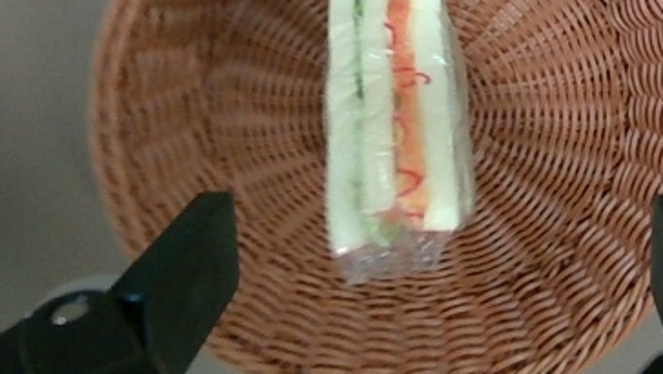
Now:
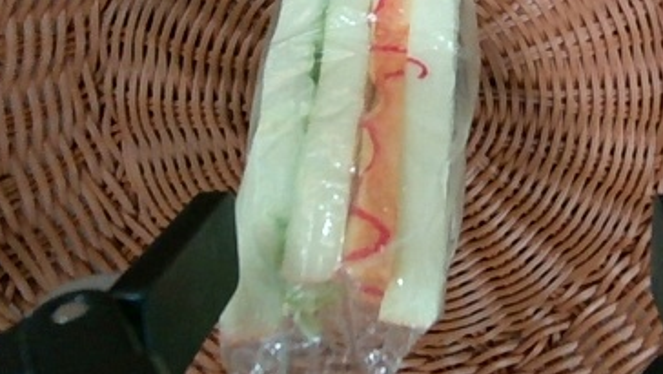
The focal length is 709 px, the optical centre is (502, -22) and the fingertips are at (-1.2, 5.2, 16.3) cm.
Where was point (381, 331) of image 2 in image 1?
[427, 236]
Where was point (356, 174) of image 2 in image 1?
[395, 147]
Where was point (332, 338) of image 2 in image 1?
[399, 245]
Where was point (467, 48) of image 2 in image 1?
[456, 60]
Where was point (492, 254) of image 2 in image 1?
[508, 207]
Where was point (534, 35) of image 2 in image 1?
[506, 44]
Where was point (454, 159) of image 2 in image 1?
[456, 130]
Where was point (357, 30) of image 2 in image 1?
[381, 61]
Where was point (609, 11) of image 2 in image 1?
[556, 18]
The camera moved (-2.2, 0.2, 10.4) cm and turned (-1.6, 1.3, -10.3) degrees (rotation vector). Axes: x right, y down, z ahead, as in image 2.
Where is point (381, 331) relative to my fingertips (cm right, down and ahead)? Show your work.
Match in image 1: (427, 236)
Lens distortion: small
Without the rotation = (427, 236) rotated by (1.6, -1.3, 10.3) degrees = (369, 196)
Disparity in y = 196 − 331 = -135 px
Pixels from centre = 196 − (-22) = 218 px
Depth = (focal length × move down − pixels from centre × move ahead) / disparity = (709 × 0.2 − 218 × 10.4) / (-135) = (141.8 − 2267.2) / (-135) = -2125.4 / (-135) = 15.7 cm
Right of the camera = (x − centre x) × depth / focal length = (381 − 502) × 15.7 / 709 = -2.7 cm
Down from the camera = (y − centre y) × depth / focal length = (331 − (-22)) × 15.7 / 709 = 7.8 cm
Offset = (right, down, depth) − fingertips = (-2.7, 7.8, 15.7) − (-1.2, 5.2, 16.3) = (-1.5, 2.6, -0.6) cm
Between the fingers? no
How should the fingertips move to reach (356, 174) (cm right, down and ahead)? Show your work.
Match in image 1: (395, 147)
Lens distortion: small
Without the rotation = (395, 147) rotated by (1.6, -1.3, 10.3) degrees = (353, 104)
Disparity in y = 104 − 174 = -70 px
Pixels from centre = 104 − (-22) = 126 px
Depth = (focal length × move down − pixels from centre × move ahead) / disparity = (709 × 0.2 − 126 × 10.4) / (-70) = (141.8 − 1310.4) / (-70) = -1168.6 / (-70) = 16.7 cm
Right of the camera = (x − centre x) × depth / focal length = (356 − 502) × 16.7 / 709 = -3.4 cm
Down from the camera = (y − centre y) × depth / focal length = (174 − (-22)) × 16.7 / 709 = 4.6 cm
Offset = (right, down, depth) − fingertips = (-3.4, 4.6, 16.7) − (-1.2, 5.2, 16.3) = (-2.2, -0.6, 0.4) cm
Between the fingers? maybe
